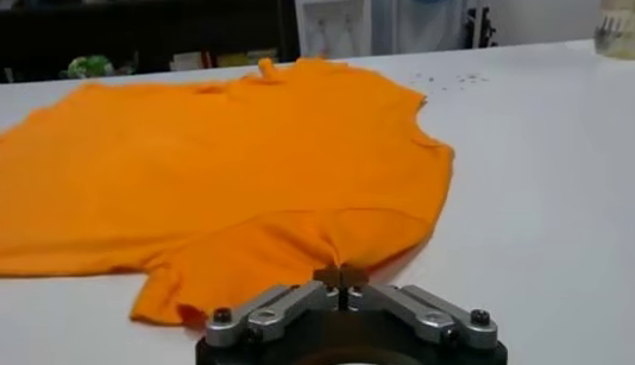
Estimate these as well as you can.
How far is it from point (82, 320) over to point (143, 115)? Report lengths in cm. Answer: 34.1
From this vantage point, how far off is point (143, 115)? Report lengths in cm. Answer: 51.3
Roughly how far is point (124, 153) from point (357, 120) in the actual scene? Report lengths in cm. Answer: 25.5
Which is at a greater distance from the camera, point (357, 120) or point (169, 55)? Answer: point (169, 55)
